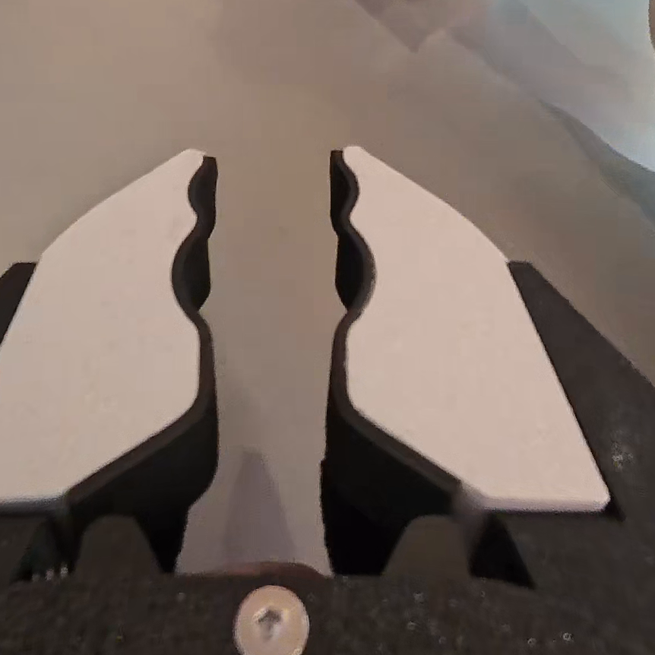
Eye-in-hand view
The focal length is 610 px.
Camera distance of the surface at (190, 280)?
~9.7 centimetres.
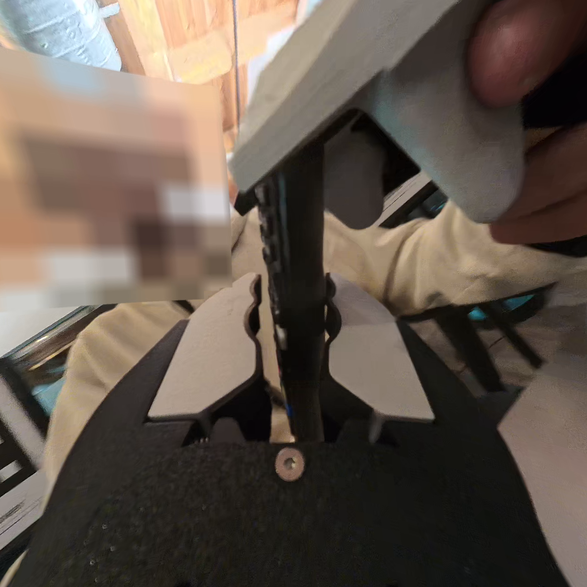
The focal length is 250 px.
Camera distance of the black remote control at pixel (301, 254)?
~8.0 centimetres.
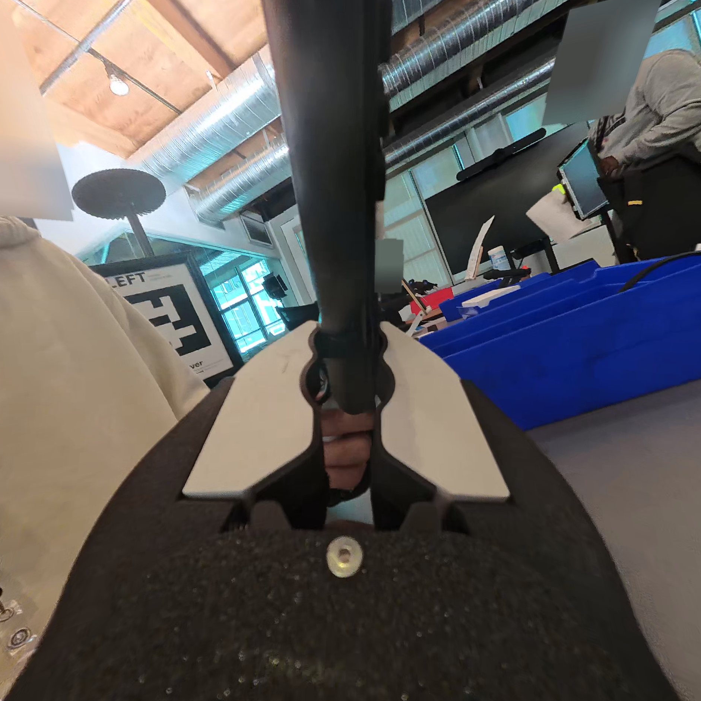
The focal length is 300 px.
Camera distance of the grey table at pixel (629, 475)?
~20.8 centimetres.
